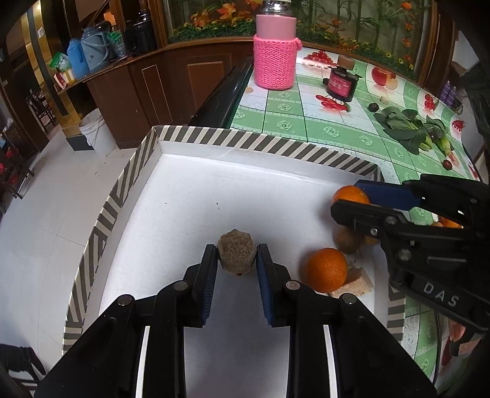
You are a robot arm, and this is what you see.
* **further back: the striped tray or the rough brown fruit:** the striped tray
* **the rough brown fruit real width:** 23 mm
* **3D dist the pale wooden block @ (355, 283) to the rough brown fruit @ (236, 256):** 86 mm
